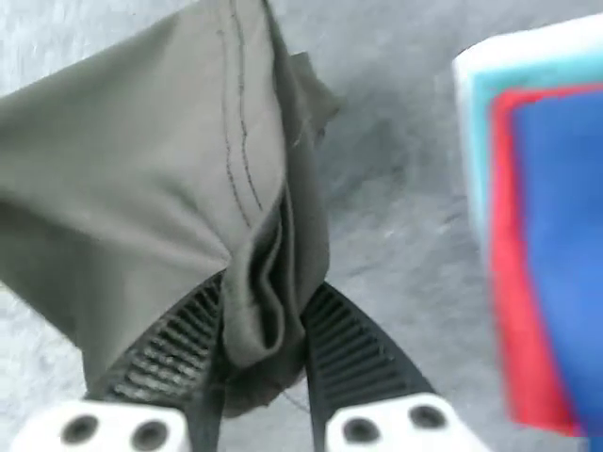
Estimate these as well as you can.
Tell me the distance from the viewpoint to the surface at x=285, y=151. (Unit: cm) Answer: 12
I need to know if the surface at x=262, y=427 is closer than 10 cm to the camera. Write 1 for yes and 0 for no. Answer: 0
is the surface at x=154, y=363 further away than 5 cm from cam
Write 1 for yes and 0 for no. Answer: 1
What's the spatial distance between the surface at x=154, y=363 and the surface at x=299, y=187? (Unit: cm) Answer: 6
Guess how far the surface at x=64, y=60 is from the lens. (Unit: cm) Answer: 28
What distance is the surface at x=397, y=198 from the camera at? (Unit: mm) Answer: 235
